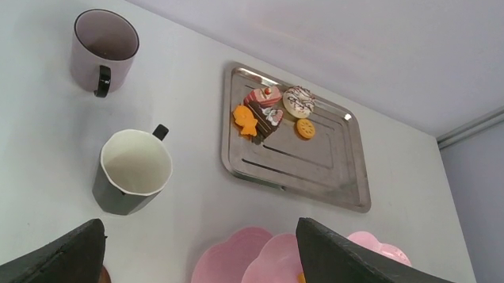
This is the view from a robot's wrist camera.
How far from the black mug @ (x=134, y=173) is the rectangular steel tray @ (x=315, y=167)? 38.5 cm
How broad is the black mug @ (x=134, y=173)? 8.8 cm
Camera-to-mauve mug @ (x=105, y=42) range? 52.2 cm
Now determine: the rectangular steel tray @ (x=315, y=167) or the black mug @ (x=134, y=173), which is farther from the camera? The rectangular steel tray
